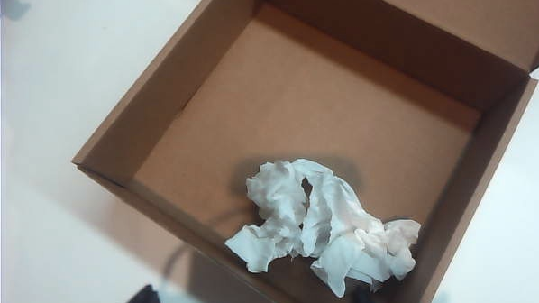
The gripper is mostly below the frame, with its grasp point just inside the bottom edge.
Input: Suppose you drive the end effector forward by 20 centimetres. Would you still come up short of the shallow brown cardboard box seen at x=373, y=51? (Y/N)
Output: Y
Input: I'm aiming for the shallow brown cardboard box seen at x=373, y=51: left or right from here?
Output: Right
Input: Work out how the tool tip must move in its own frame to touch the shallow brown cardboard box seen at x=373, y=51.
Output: Right by 6.4 centimetres / down by 2.2 centimetres / forward by 23.7 centimetres
